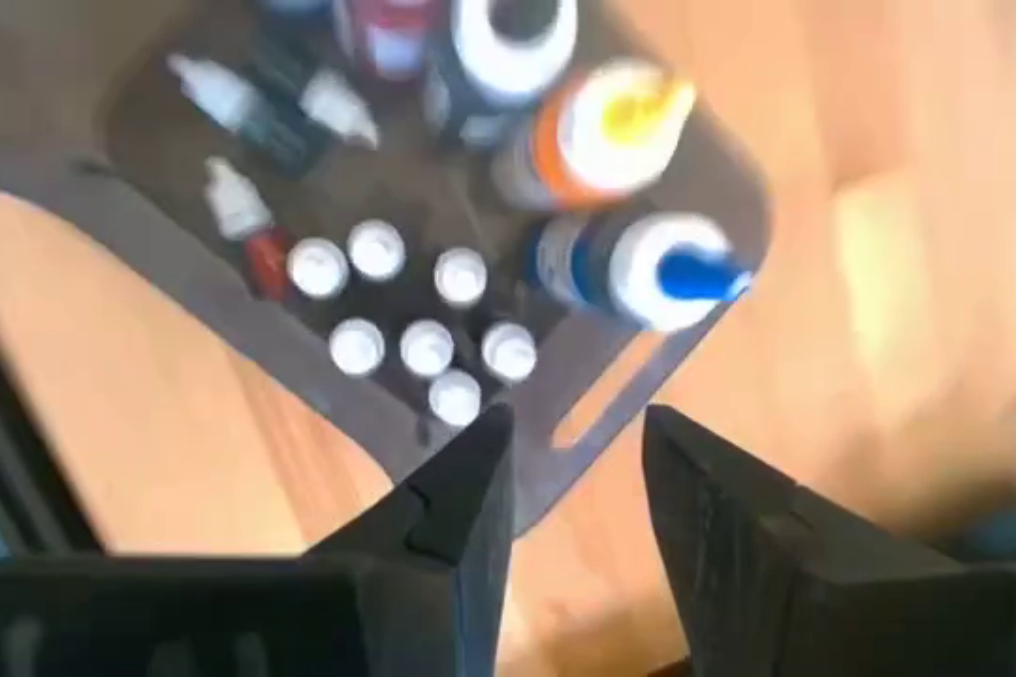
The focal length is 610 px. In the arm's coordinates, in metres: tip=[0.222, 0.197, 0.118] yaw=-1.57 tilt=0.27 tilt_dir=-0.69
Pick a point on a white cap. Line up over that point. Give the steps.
White cap: at (456, 393)
Spot straight below the gripper: (483, 337)
Gap right in the image ≈ -0.010 m
Gap up in the image ≈ -0.020 m
Image right, in the arm's axes = (cos(yaw), sin(yaw)) = (cos(-1.57), sin(-1.57)) = (0.001, -1.000)
Image up, in the arm's axes = (-sin(yaw), cos(yaw)) = (1.000, 0.001)
Move = gap right × image right + gap up × image up = -0.010 × (0.001, -1.000) + (-0.020) × (1.000, 0.001) = (-0.020, 0.010) m
New position = tip + move = (0.222, 0.197) + (-0.020, 0.010) = (0.202, 0.207) m
Length of the move = √((-0.020)² + 0.010²) = 0.022 m
Lined up before moving (within 0.02 m)? 0.022 ≥ 0.02, so no
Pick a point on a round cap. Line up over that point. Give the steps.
Round cap: at (426, 345)
Spot straight below the gripper: (483, 337)
Gap right in the image ≈ -0.021 m
Gap up in the image ≈ -0.001 m
Image right, in the arm's axes = (cos(yaw), sin(yaw)) = (cos(-1.57), sin(-1.57)) = (0.001, -1.000)
Image up, in the arm's axes = (-sin(yaw), cos(yaw)) = (1.000, 0.001)
Move = gap right × image right + gap up × image up = -0.021 × (0.001, -1.000) + (-0.001) × (1.000, 0.001) = (-0.001, 0.021) m
New position = tip + move = (0.222, 0.197) + (-0.001, 0.021) = (0.221, 0.218) m
Length of the move = √((-0.001)² + 0.021²) = 0.021 m
Lined up before moving (within 0.02 m)? 0.021 ≥ 0.02, so no
